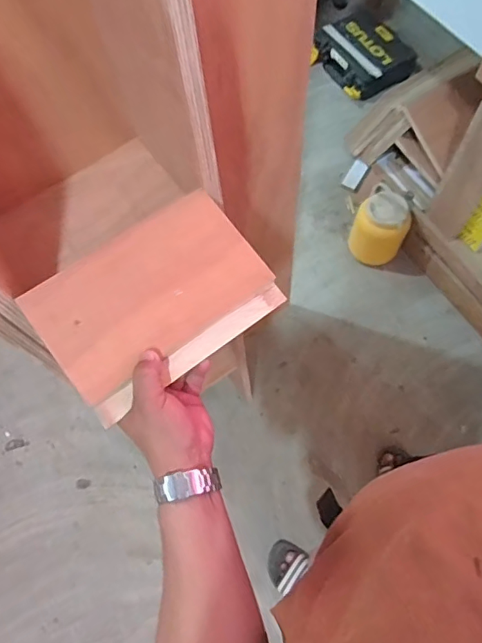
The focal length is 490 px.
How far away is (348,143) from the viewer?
5.382 ft

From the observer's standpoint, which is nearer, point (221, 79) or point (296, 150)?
point (221, 79)

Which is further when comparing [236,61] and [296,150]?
[296,150]

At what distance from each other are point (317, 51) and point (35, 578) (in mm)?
1900

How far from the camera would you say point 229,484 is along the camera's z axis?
132.9cm

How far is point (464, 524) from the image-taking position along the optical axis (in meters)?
0.30

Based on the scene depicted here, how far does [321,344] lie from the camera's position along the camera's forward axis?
145.7cm

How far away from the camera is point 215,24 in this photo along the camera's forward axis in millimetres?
559

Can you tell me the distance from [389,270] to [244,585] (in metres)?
1.26

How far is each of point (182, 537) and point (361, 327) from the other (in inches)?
44.68

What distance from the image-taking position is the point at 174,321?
473 millimetres

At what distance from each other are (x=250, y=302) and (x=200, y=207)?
11.2 cm

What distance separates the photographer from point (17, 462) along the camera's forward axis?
1.37 m

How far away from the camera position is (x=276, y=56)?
0.66 m

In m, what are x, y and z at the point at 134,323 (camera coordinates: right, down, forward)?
(-0.102, 0.002, 0.470)

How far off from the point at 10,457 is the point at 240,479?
64.5cm

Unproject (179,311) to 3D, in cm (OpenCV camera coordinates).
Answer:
(-5.9, -1.0, 47.5)

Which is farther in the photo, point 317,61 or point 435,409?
point 317,61

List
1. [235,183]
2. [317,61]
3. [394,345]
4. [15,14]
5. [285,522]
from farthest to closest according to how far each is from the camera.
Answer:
[317,61]
[394,345]
[285,522]
[235,183]
[15,14]

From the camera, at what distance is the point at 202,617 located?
37.9 cm

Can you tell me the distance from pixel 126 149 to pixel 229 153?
198 millimetres

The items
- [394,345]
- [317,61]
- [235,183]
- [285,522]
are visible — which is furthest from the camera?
[317,61]

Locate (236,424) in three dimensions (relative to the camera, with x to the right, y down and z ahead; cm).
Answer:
(-1.4, 29.1, 138.6)
